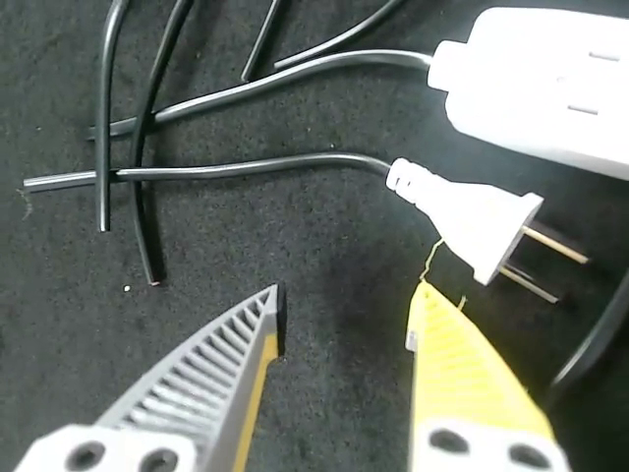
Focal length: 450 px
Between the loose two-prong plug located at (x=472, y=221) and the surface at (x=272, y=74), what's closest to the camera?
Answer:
Pretty sure it's the loose two-prong plug located at (x=472, y=221).
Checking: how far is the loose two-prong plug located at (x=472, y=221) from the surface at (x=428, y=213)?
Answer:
They're about 1.3 centimetres apart.
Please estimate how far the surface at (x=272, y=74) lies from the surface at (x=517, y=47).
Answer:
The distance is about 7.3 centimetres.
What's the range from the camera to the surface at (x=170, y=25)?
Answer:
Its depth is about 15.1 centimetres.
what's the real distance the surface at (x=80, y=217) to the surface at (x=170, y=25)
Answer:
I get 8.0 centimetres.
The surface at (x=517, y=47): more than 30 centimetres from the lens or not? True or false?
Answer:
False
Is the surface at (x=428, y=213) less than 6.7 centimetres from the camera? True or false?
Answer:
False
